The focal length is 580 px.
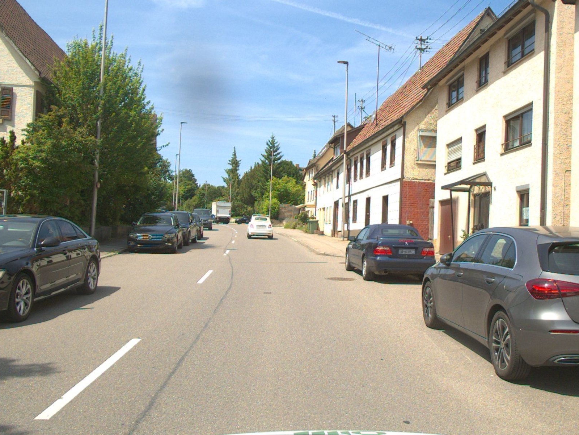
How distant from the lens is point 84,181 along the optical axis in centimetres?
2192

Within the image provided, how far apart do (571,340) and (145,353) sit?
431 cm

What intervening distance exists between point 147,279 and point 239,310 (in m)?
5.04

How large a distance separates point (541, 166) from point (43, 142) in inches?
637

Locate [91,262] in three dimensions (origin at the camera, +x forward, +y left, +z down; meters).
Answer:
(11.25, 3.77, 0.81)

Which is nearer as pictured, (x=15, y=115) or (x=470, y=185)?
(x=470, y=185)

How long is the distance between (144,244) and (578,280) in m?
19.0

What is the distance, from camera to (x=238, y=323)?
828 cm

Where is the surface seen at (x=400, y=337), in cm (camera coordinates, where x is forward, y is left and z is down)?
(740, -141, 145)

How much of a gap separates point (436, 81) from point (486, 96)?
4.49 metres

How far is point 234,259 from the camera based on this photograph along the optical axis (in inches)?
779

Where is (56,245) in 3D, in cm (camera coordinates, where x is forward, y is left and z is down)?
(948, 371, 43)

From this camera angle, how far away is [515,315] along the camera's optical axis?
17.8 feet

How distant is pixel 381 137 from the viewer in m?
28.0

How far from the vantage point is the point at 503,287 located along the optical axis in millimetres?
5815

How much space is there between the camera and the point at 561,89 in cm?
1411

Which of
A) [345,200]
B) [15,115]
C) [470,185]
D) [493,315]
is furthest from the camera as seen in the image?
[345,200]

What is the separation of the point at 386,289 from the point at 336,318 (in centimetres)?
388

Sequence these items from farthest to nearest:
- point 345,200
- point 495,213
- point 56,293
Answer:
point 345,200 > point 495,213 > point 56,293

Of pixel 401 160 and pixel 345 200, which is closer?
pixel 401 160

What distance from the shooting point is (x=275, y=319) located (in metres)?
8.78

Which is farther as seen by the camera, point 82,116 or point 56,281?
point 82,116

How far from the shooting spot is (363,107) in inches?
1924
